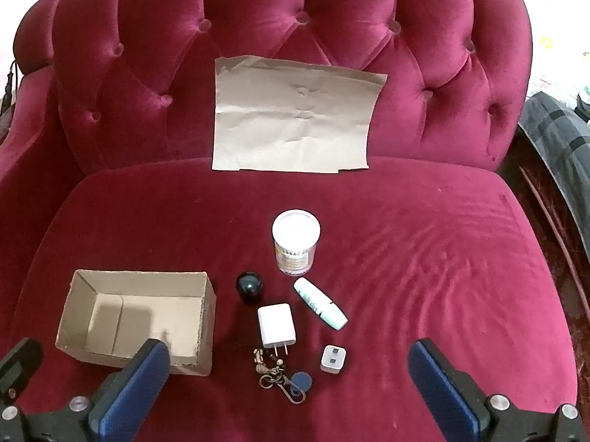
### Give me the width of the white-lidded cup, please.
0.052 meters wide.

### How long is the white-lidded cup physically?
It's about 0.093 meters long.

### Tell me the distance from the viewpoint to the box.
Estimated at 0.375 meters.

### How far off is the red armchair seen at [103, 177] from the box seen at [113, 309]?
That's roughly 0.353 meters.

